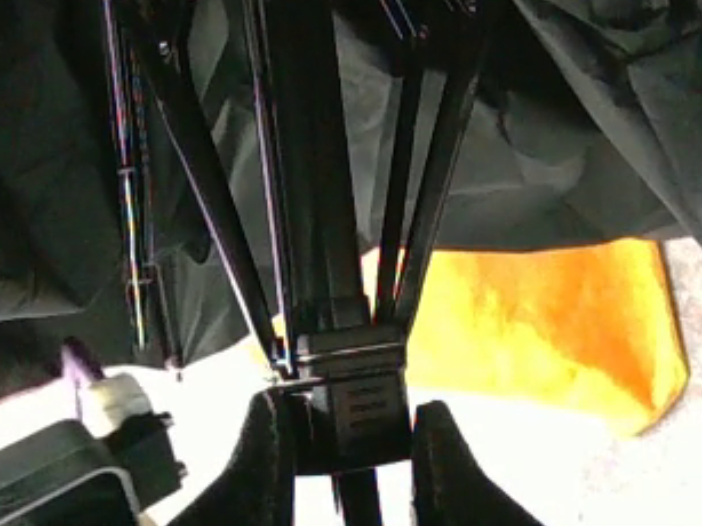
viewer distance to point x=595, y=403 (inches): 23
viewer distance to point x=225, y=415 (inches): 29
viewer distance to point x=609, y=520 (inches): 27
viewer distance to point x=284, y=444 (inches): 5
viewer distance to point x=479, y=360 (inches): 23
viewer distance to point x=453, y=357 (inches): 23
